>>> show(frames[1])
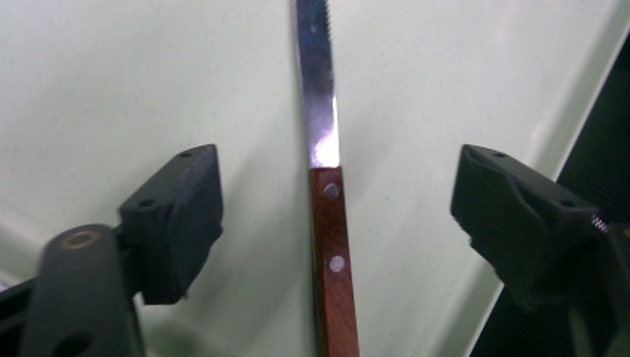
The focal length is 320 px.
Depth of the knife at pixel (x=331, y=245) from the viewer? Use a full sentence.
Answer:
The knife at pixel (x=331, y=245) appears at a camera distance of 12.4 centimeters.
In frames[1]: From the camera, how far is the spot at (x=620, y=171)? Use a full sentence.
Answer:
The distance between the camera and the spot at (x=620, y=171) comes out to 20.0 centimeters.
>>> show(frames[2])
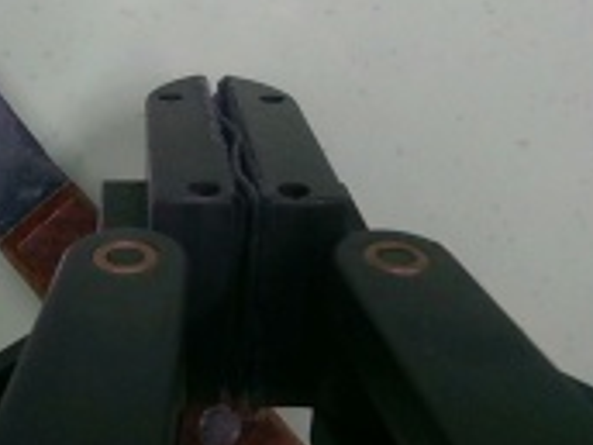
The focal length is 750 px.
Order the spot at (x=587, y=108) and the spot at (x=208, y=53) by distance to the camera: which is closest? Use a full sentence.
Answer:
Checking the spot at (x=587, y=108) against the spot at (x=208, y=53), the one with less depth is the spot at (x=208, y=53).
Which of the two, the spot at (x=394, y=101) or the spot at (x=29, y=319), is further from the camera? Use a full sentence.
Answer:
As for the spot at (x=394, y=101) and the spot at (x=29, y=319), the farther away is the spot at (x=394, y=101).
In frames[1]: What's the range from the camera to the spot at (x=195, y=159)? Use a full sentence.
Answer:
The range from the camera to the spot at (x=195, y=159) is 8.8 centimeters.
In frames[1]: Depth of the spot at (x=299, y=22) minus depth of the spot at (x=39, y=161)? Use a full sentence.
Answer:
The range offset of the spot at (x=299, y=22) beyond the spot at (x=39, y=161) is 3.2 centimeters.
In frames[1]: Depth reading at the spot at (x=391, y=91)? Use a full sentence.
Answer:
The depth at the spot at (x=391, y=91) is 14.7 centimeters.
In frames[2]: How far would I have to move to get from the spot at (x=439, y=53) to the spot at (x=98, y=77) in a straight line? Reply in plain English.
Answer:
Straight-line distance, the spot at (x=439, y=53) to the spot at (x=98, y=77): 5.5 centimeters.
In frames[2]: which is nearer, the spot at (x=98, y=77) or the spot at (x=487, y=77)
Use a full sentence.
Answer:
Of the spot at (x=487, y=77) and the spot at (x=98, y=77), the one nearer the lens is the spot at (x=98, y=77).
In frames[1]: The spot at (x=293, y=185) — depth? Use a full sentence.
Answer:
Along the camera's viewing axis, the spot at (x=293, y=185) is 12.9 centimeters out.
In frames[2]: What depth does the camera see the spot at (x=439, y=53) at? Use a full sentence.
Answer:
The estimated depth of the spot at (x=439, y=53) from the camera is 12.5 centimeters.
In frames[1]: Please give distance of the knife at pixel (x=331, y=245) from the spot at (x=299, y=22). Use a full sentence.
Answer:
Taking depth into account, the knife at pixel (x=331, y=245) and the spot at (x=299, y=22) are 9.2 centimeters apart.
